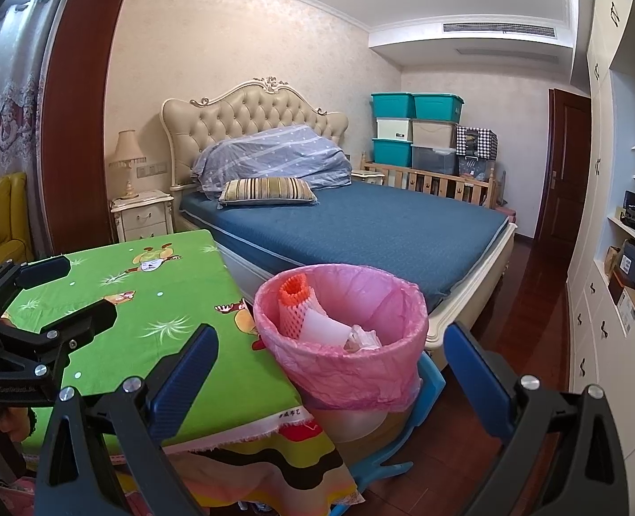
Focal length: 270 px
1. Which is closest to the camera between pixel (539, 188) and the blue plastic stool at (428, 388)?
Going with the blue plastic stool at (428, 388).
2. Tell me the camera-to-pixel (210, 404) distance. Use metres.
About 0.23 m.
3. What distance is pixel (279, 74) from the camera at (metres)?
About 2.31 m.
